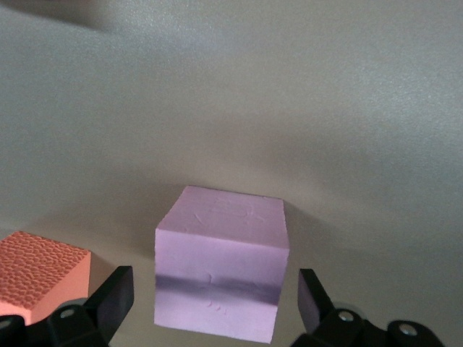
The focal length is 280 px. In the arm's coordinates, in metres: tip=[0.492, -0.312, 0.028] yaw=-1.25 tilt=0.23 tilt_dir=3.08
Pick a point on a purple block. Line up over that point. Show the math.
Purple block: at (222, 245)
Going straight down, the gripper lands at: (216, 282)
Gap right in the image: about 0.008 m
Gap up in the image: about 0.039 m
Image right, in the arm's axes = (cos(yaw), sin(yaw)) = (cos(-1.25), sin(-1.25)) = (0.315, -0.949)
Image up, in the arm's axes = (-sin(yaw), cos(yaw)) = (0.949, 0.315)
Move = gap right * image right + gap up * image up = 0.008 * (0.315, -0.949) + 0.039 * (0.949, 0.315) = (0.040, 0.005) m
Target = tip + move = (0.492, -0.312) + (0.040, 0.005) = (0.532, -0.307) m
Distance to move = sqrt(0.040^2 + 0.005^2) = 0.040 m
Lined up before the move (within 0.02 m)? 0.040 >= 0.02, so no
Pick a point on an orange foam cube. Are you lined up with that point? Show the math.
Orange foam cube: at (44, 271)
Going straight down, the gripper lands at: (216, 282)
Gap right in the image: about -0.116 m
Gap up in the image: about -0.005 m (as if seen from straight overhead; perspective puts the point's pixel above the landing spot)
Image right, in the arm's axes = (cos(yaw), sin(yaw)) = (cos(-1.25), sin(-1.25)) = (0.315, -0.949)
Image up, in the arm's axes = (-sin(yaw), cos(yaw)) = (0.949, 0.315)
Move = gap right * image right + gap up * image up = -0.116 * (0.315, -0.949) + (-0.005) * (0.949, 0.315) = (-0.041, 0.109) m
Target = tip + move = (0.492, -0.312) + (-0.041, 0.109) = (0.451, -0.203) m
Distance to move = sqrt((-0.041)^2 + 0.109^2) = 0.116 m
Lined up (within 0.02 m)? 0.116 >= 0.02, so no
